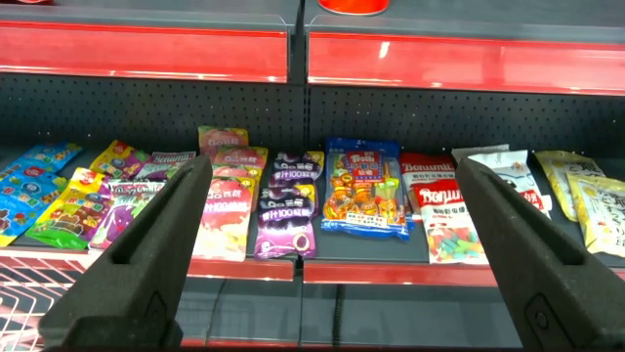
Need to know if the spot at pixel <128, 16> is further from the camera than the spot at pixel <175, 141>. Format: JSON
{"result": false}

Need to know if the spot at pixel <165, 161> is further from the camera than the spot at pixel <267, 238>. Format: JSON
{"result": true}

Need to know if the spot at pixel <364, 244> is further from the camera than the spot at pixel <130, 156>. Format: JSON
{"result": false}

The spot at pixel <92, 201> — depth, in mm? Format: JSON
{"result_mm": 624}

